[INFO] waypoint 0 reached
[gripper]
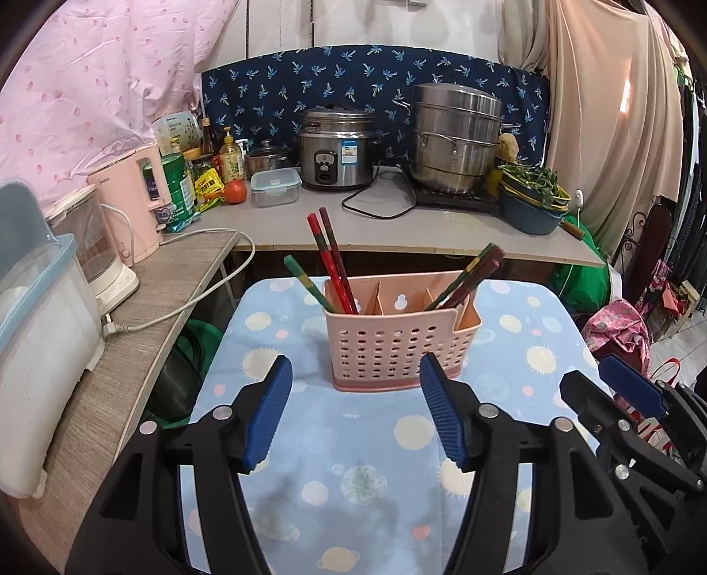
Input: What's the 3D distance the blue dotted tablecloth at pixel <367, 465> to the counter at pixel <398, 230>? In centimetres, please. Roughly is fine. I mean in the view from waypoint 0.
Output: 50
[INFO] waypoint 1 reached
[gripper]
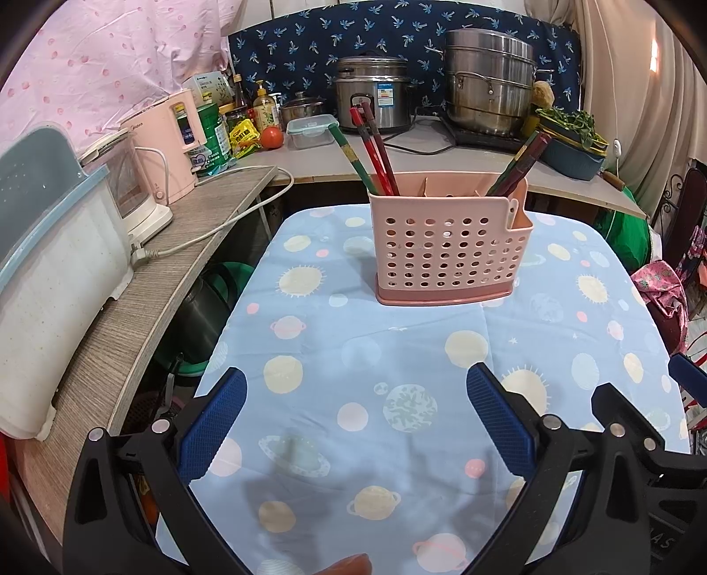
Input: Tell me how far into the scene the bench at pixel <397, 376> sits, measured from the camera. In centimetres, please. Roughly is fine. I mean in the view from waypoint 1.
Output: 26
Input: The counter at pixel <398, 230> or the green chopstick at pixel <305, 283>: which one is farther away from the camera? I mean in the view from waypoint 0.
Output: counter
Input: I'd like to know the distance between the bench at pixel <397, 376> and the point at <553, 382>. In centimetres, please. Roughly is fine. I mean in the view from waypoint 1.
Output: 18
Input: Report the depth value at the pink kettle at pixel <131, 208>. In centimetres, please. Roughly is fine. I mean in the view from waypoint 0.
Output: 42
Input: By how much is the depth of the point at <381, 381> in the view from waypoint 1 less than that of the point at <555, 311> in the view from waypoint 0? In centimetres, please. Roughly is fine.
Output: 20
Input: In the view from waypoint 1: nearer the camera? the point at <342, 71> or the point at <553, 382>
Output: point at <553, 382>
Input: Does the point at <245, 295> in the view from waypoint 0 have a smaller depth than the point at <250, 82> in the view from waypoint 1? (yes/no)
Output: yes
